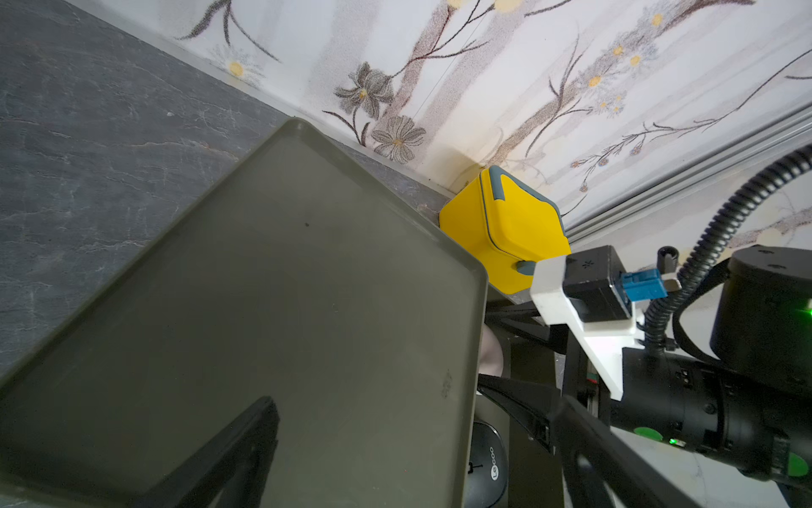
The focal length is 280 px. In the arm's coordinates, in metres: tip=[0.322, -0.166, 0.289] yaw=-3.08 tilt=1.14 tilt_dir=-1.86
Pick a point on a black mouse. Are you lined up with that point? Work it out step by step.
Black mouse: pixel (486, 479)
Where the gripper would land if lowered vertically: (328, 421)
Offset right in the image ≈ 0.144 m
Offset up in the image ≈ -0.032 m
Image right, in the arm's axes = (cos(yaw), sin(yaw)) = (cos(-3.08), sin(-3.08)) = (-0.998, -0.062)
Image up, in the arm's axes = (-sin(yaw), cos(yaw)) = (0.062, -0.998)
Move = offset right · image right + offset up · image up = 0.144 · (-0.998, -0.062) + (-0.032) · (0.062, -0.998) = (-0.146, 0.023) m
Goal = tip + move = (0.322, -0.166) + (-0.146, 0.023) = (0.176, -0.143) m
Length of the move = √((-0.146)² + 0.023²) = 0.148 m
Lined up (within 0.02 m)? 0.148 ≥ 0.02, so no
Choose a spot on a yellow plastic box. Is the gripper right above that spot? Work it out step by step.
Yellow plastic box: pixel (500, 219)
Where the gripper would land if lowered vertically: (328, 421)
Offset right in the image ≈ 0.261 m
Offset up in the image ≈ 0.268 m
Image right, in the arm's axes = (cos(yaw), sin(yaw)) = (cos(-3.08), sin(-3.08)) = (-0.998, -0.062)
Image up, in the arm's axes = (-sin(yaw), cos(yaw)) = (0.062, -0.998)
Move = offset right · image right + offset up · image up = 0.261 · (-0.998, -0.062) + 0.268 · (0.062, -0.998) = (-0.244, -0.284) m
Goal = tip + move = (0.322, -0.166) + (-0.244, -0.284) = (0.078, -0.450) m
Length of the move = √((-0.244)² + (-0.284)²) = 0.374 m
Lined up (within 0.02 m)? 0.374 ≥ 0.02, so no
